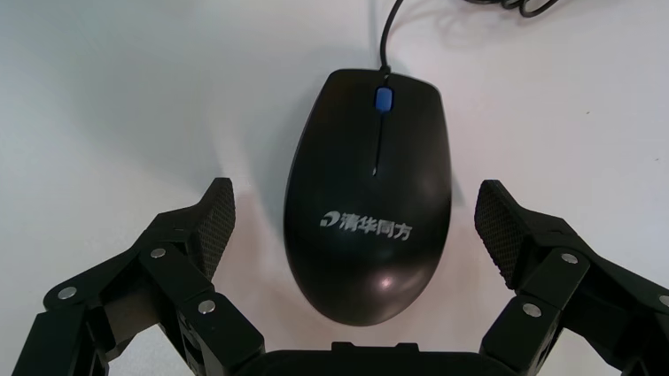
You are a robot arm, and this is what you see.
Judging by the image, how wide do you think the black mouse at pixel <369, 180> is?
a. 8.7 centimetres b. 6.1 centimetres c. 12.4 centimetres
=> b
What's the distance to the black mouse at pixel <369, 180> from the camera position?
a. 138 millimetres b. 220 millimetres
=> a
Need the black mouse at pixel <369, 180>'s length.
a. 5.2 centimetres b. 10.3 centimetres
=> b
